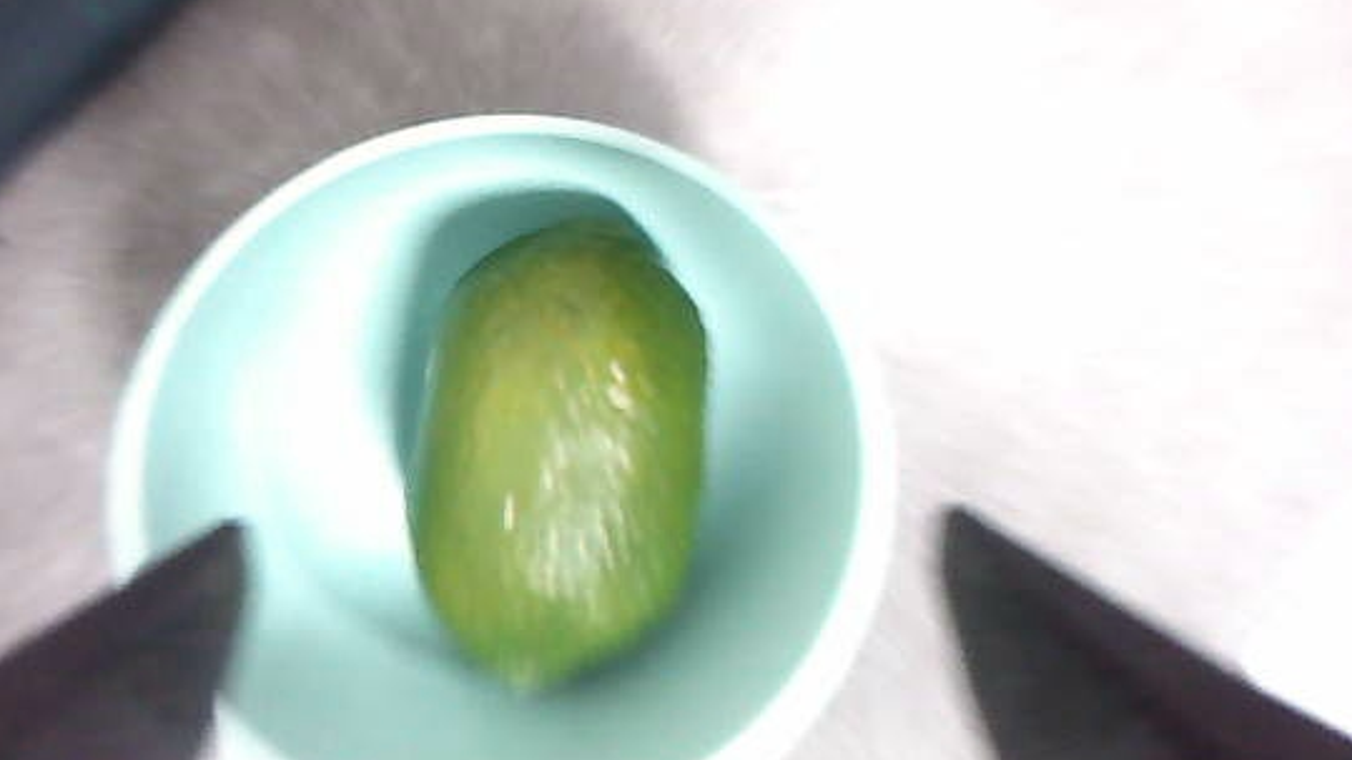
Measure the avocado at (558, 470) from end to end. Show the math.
Real size ~ 8.2 cm
Opposite edges: (542, 685), (577, 222)
Apparent size = sqrt((577 - 542)**2 + (685 - 222)**2) = 464 px
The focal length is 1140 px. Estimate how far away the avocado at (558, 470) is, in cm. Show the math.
Depth = focal length * real size / apparent size = 1140 * 8.2 / 464 = 20.1 cm
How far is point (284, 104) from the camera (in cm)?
22.5
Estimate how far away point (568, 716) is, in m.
0.21
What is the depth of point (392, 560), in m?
0.24
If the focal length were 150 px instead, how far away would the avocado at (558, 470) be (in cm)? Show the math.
Depth = focal length * real size / apparent size = 150 * 8.2 / 464 = 2.7 cm
